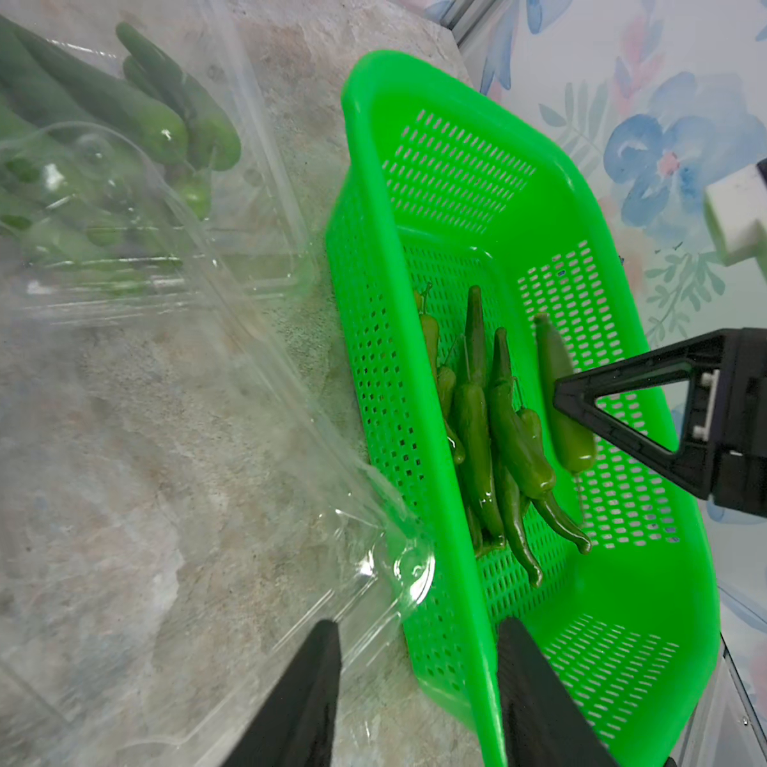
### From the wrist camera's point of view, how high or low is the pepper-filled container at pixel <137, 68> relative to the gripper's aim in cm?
12.9 up

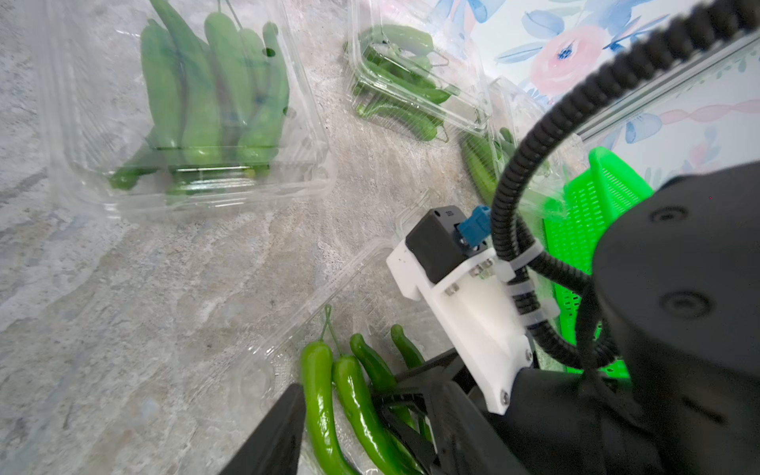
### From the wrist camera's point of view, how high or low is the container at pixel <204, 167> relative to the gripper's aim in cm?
5.3 up

